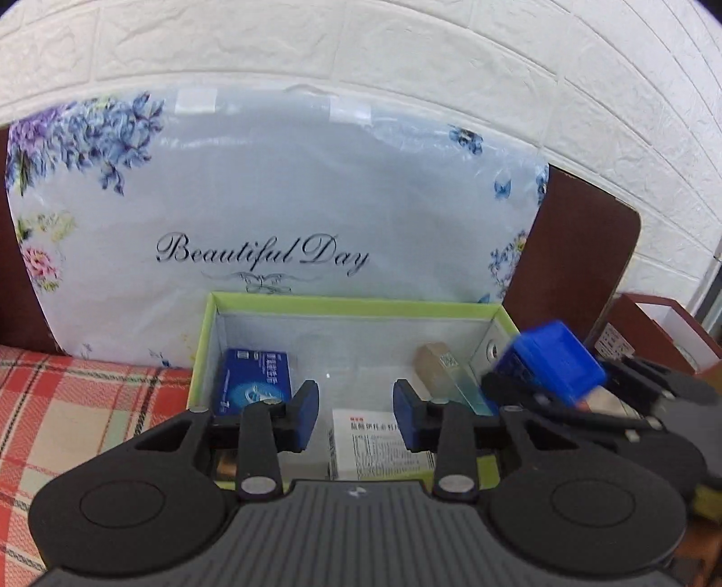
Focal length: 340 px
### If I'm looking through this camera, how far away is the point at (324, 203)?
That's 23.7 centimetres.

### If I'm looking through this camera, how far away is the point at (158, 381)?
That's 28.0 centimetres.

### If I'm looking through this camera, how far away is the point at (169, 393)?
That's 27.2 centimetres.

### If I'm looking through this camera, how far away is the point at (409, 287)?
That's 29.6 centimetres.

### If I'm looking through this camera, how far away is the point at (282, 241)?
That's 24.8 centimetres.

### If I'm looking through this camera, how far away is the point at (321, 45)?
That's 18.5 centimetres.

